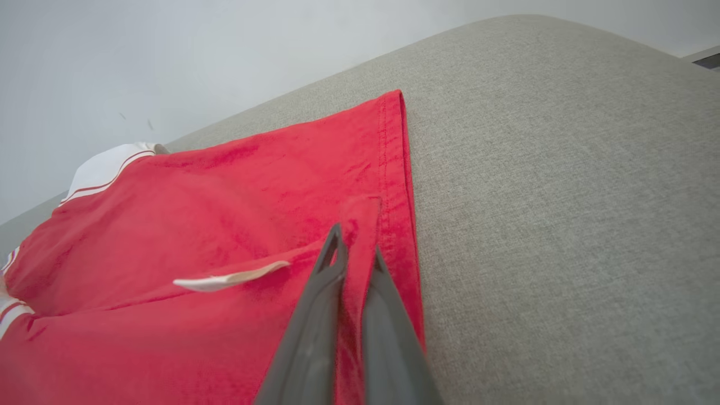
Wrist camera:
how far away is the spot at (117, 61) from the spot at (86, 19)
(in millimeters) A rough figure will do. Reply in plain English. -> The distance is about 63 mm.
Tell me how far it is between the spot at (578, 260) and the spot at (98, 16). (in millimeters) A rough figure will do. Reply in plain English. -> approx 638 mm
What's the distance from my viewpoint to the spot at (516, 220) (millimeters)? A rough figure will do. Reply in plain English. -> Approximately 135 mm.
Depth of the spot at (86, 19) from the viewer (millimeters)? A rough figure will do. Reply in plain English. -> 384 mm from the camera.
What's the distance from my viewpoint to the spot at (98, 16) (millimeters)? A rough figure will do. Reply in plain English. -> It's about 384 mm away.
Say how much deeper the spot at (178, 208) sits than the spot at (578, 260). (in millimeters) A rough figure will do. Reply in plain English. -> Close to 109 mm.
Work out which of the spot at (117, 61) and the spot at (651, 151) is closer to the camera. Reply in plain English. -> Pretty sure it's the spot at (651, 151).
